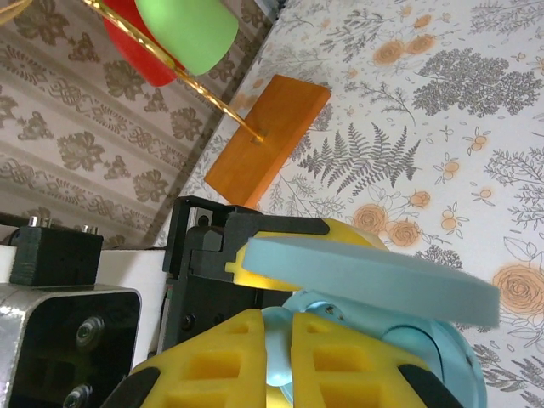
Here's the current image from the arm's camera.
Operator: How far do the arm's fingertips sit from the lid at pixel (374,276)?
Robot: 0.039 m
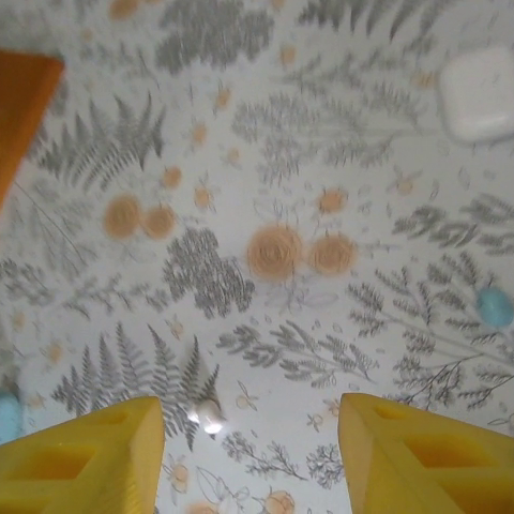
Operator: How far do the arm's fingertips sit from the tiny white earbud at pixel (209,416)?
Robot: 0.197 m
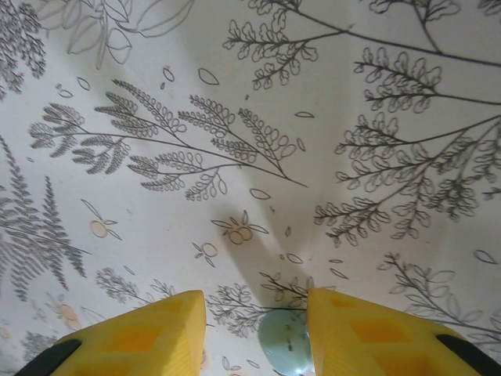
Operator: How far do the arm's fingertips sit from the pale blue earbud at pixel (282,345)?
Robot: 0.020 m
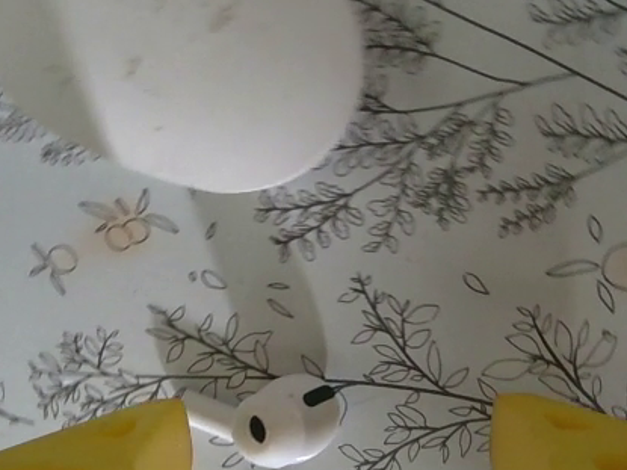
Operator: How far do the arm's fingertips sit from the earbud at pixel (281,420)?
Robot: 0.014 m
